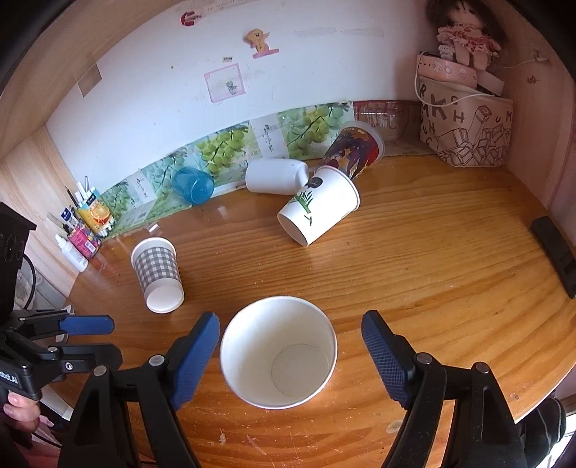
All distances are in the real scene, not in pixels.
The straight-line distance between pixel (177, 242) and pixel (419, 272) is 14 inches.
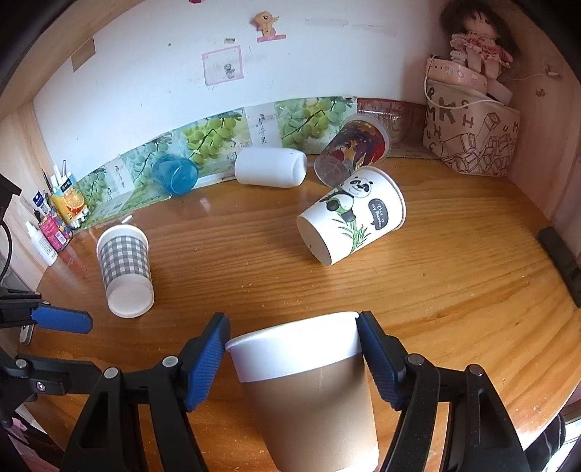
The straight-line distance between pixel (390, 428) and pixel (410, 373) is 4 inches.
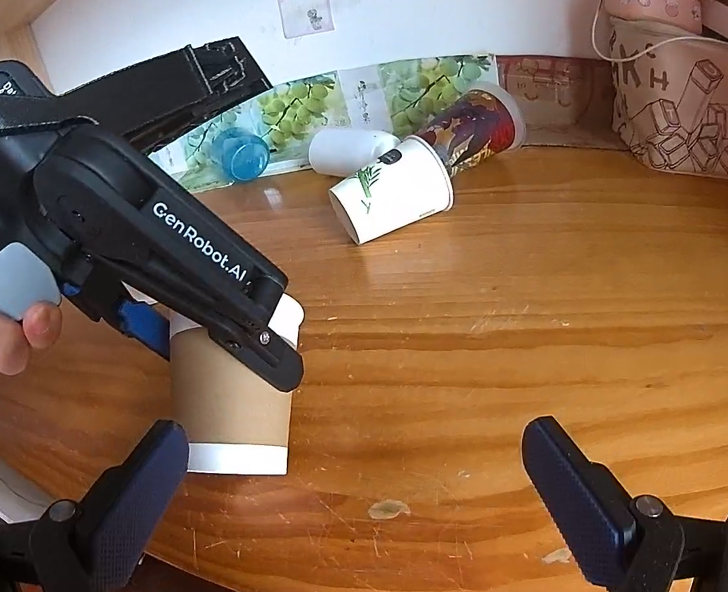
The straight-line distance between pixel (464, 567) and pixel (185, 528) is 6 inches.
